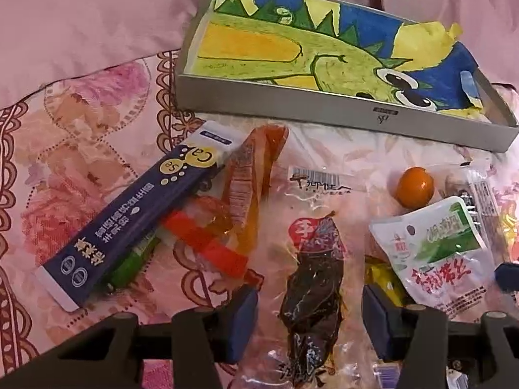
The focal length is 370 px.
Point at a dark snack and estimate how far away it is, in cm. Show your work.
Position in the image: (315, 280)
Edges: (283, 297), (341, 299)
Apparent span = sqrt((341 - 283)^2 + (299 - 297)^2) = 58 px
Actual span: about 2.4 cm
Depth = focal length * actual span / apparent span = 370 * 2.4 / 58 = 15.3 cm
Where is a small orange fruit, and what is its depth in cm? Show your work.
Position in the image: (416, 187)
Edges: (397, 181), (433, 197)
Apparent span = sqrt((433 - 397)^2 + (197 - 181)^2) = 39 px
Actual span: about 3.2 cm
Depth = focal length * actual span / apparent span = 370 * 3.2 / 39 = 30.4 cm
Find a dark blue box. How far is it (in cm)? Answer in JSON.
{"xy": [134, 216], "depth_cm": 20.9}
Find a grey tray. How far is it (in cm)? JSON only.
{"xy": [342, 108], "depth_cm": 31.7}
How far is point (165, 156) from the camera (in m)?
0.250
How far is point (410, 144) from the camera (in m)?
0.347
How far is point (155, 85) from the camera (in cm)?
30.7
